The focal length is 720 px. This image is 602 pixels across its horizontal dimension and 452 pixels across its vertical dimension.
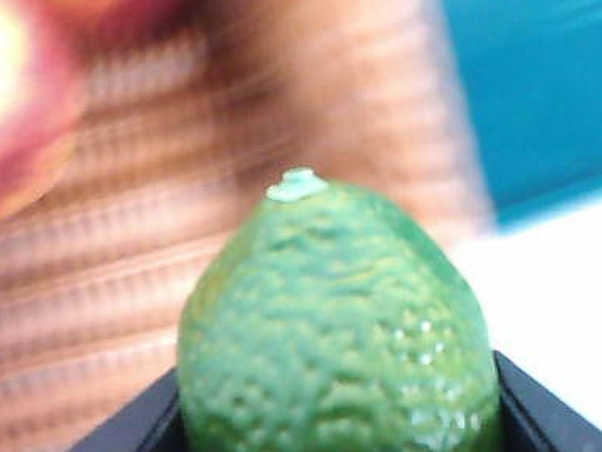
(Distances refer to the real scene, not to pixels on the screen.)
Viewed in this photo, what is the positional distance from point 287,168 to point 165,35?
65 millimetres

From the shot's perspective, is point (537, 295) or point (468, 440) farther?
point (537, 295)

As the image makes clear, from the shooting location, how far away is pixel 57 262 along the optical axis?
0.243m

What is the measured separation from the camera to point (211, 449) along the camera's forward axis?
94 millimetres

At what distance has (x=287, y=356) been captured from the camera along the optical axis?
0.292 feet

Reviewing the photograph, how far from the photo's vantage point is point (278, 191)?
0.110 metres

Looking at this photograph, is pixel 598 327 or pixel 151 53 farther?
pixel 598 327

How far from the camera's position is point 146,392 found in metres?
0.109

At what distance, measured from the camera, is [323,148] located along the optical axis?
0.219 metres

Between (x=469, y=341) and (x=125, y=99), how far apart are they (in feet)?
0.599

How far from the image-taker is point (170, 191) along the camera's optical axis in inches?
9.82

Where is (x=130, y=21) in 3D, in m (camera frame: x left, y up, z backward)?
(0.051, 0.061, -0.218)

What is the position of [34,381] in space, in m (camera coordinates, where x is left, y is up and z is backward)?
(0.085, -0.050, -0.240)

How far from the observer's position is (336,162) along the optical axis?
216 mm

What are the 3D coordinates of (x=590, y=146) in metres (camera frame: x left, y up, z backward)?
(-0.116, 0.032, -0.281)

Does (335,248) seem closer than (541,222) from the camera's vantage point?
Yes

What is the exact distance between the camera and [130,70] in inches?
9.83

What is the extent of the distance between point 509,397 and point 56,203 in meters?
0.182

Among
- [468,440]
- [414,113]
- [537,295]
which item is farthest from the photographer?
[537,295]

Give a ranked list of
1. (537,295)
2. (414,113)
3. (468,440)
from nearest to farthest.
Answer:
1. (468,440)
2. (414,113)
3. (537,295)

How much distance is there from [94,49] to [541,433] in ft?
0.671

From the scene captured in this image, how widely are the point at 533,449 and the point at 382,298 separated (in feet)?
0.090
